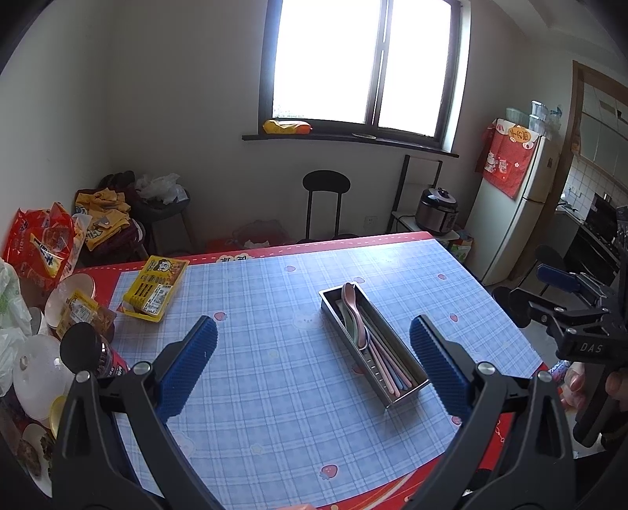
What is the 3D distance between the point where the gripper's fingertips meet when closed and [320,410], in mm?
318

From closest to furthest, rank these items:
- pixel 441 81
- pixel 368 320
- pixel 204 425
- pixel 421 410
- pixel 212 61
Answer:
pixel 204 425 → pixel 421 410 → pixel 368 320 → pixel 212 61 → pixel 441 81

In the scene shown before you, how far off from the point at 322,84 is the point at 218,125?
646mm

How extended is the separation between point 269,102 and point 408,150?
3.087 ft

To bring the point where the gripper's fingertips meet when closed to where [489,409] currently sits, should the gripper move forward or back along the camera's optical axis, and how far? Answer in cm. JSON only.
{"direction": "back", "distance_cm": 8.6}

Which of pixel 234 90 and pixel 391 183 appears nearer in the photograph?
pixel 234 90

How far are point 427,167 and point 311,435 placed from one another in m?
1.762

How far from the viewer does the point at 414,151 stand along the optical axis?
1.459 meters

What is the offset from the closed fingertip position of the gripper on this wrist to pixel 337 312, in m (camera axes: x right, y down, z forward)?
(0.053, 0.100, 0.400)

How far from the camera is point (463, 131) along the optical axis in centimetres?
145.3

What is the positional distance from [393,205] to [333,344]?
1.447 metres

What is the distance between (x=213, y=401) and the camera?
332 millimetres

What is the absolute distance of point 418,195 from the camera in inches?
66.60

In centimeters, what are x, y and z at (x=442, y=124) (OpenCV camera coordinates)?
(100.7, -100.6, 151.5)

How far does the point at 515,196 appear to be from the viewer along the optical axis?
1299 mm

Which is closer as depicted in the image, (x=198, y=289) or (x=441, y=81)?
(x=198, y=289)

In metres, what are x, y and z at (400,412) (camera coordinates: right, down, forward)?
(0.155, 0.287, 0.343)

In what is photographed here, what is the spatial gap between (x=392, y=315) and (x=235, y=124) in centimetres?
112.6

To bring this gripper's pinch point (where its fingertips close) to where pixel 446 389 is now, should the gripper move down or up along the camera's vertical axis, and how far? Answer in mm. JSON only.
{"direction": "down", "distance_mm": 17}

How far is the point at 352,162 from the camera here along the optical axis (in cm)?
139.4

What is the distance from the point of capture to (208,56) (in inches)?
31.63

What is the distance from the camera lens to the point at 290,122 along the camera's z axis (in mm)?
1179

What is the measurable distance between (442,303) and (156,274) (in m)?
0.734

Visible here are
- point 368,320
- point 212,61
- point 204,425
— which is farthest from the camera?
point 212,61

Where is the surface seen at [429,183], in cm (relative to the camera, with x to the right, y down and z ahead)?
(88.7, -52.8, 164.8)

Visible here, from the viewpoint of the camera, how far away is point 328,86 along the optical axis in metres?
1.182
